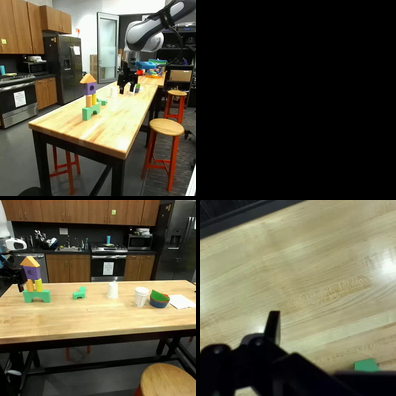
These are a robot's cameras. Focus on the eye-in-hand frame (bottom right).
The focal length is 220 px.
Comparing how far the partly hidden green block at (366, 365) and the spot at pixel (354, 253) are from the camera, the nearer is the spot at pixel (354, 253).
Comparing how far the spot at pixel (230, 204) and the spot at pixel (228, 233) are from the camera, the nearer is the spot at pixel (228, 233).
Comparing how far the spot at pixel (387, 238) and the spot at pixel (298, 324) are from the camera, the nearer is the spot at pixel (387, 238).
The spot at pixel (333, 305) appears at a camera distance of 37 cm.
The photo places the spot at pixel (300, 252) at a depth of 33 cm.
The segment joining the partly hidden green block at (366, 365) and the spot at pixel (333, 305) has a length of 13 cm.
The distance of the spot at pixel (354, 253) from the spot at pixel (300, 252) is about 8 cm.
